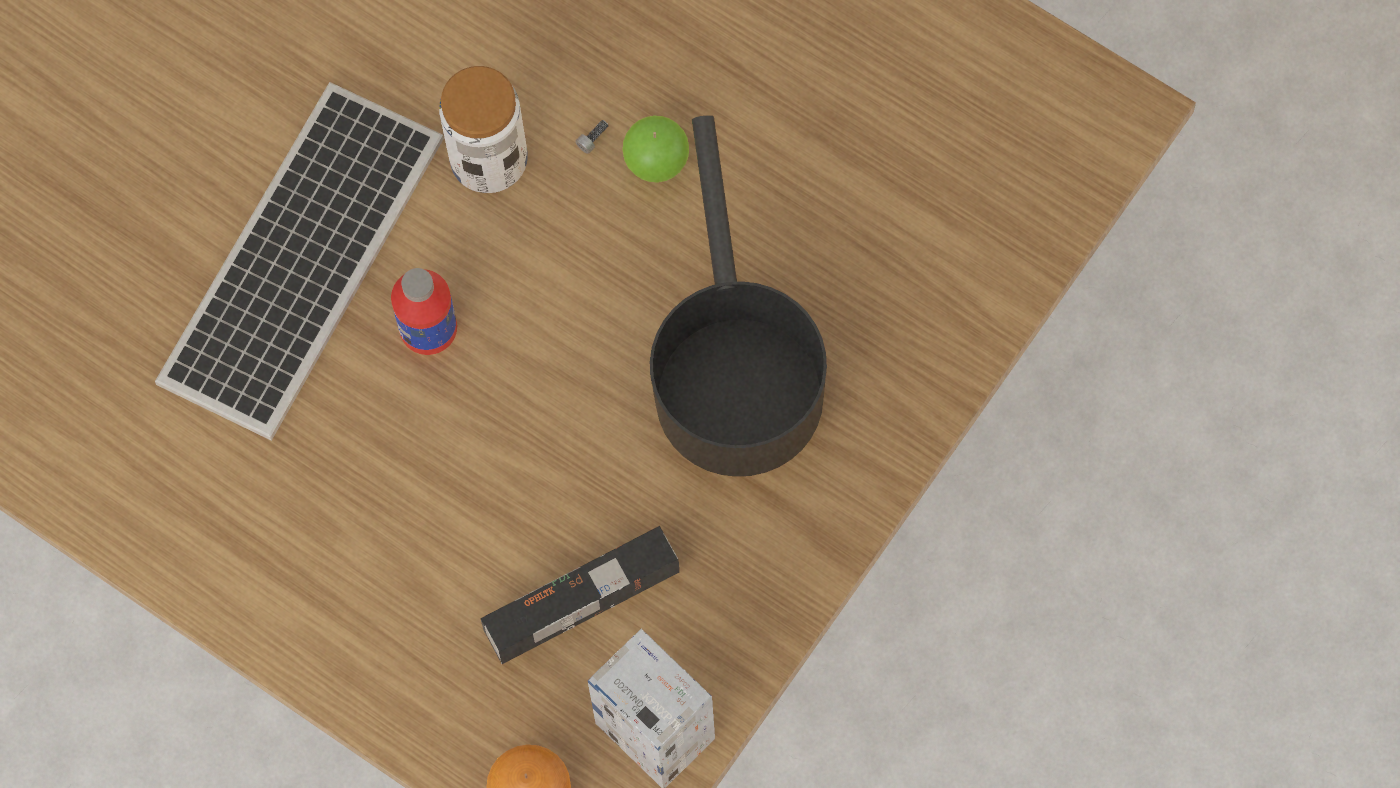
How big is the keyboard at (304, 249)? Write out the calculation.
Real size ≈ 35.7 cm
Edge pixels: (212, 411), (385, 108)
Size in pixels = √((385 − 212)² + (411 − 108)²) = 349 px
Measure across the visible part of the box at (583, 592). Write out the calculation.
Real size ≈ 19.5 cm
Edge pixels: (490, 641), (671, 547)
Size in pixels = √((671 − 490)² + (641 − 547)²) = 204 px
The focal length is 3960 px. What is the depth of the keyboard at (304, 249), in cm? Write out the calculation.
Depth = focal length × real size ÷ size in pixels = 3960 × 35.7 ÷ 349 = 405.1 cm
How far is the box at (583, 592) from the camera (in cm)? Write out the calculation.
Depth = focal length × real size ÷ size in pixels = 3960 × 19.5 ÷ 204 = 378.5 cm
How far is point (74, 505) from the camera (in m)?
3.863
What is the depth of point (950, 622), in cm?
474.7
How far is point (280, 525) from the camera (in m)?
3.852
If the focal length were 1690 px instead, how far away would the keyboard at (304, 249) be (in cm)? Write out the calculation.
Depth = focal length × real size ÷ size in pixels = 1690 × 35.7 ÷ 349 = 172.9 cm
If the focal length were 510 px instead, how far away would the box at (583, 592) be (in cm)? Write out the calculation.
Depth = focal length × real size ÷ size in pixels = 510 × 19.5 ÷ 204 = 48.8 cm
